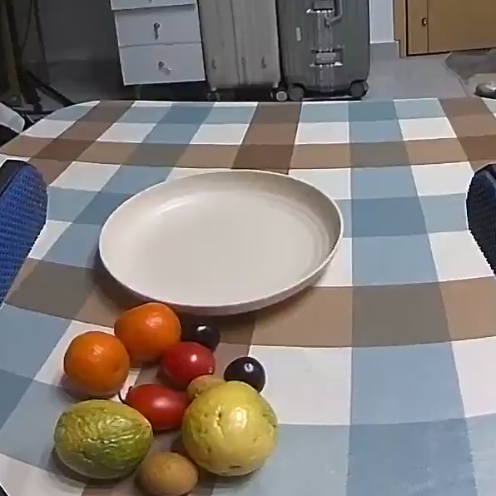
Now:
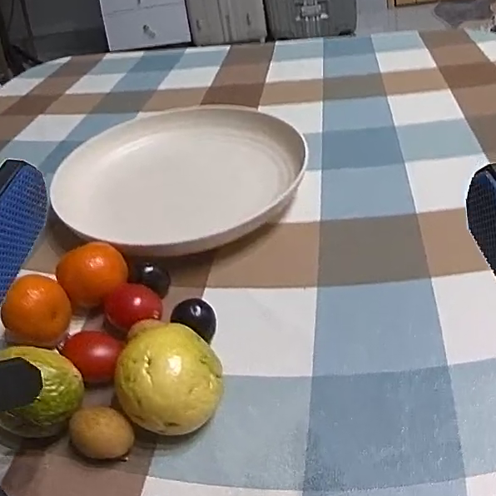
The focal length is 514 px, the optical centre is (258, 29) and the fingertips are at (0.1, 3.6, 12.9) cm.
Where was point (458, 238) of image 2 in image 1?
[475, 306]
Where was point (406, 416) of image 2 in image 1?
[432, 458]
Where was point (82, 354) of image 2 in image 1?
[147, 405]
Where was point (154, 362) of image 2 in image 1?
[224, 416]
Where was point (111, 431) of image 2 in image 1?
[180, 474]
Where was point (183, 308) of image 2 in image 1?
[237, 365]
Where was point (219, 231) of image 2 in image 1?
[265, 296]
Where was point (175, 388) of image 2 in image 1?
[242, 438]
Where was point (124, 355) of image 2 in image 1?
[193, 409]
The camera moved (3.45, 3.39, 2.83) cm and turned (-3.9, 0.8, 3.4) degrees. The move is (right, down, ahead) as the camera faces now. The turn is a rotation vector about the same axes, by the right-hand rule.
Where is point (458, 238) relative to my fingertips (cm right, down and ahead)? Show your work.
In image 1: (475, 306)
Lens distortion: too large to triangulate
Depth by eye ≈ 28.6 cm
Right of the camera ≈ 12.5 cm
Down from the camera ≈ 13.1 cm
Offset = (right, down, depth) - fingertips = (12.5, 13.1, 28.6) - (0.1, 3.6, 12.9) = (12.4, 9.5, 15.7) cm
Would the fingertips close on that exact spot? no
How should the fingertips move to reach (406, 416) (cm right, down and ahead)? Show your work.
In image 1: (432, 458)
Lens distortion: too large to triangulate
Depth by eye ≈ 17.2 cm
Right of the camera ≈ 6.6 cm
Down from the camera ≈ 17.2 cm
Offset = (right, down, depth) - fingertips = (6.6, 17.2, 17.2) - (0.1, 3.6, 12.9) = (6.5, 13.6, 4.3) cm
Would the fingertips close on that exact spot? no
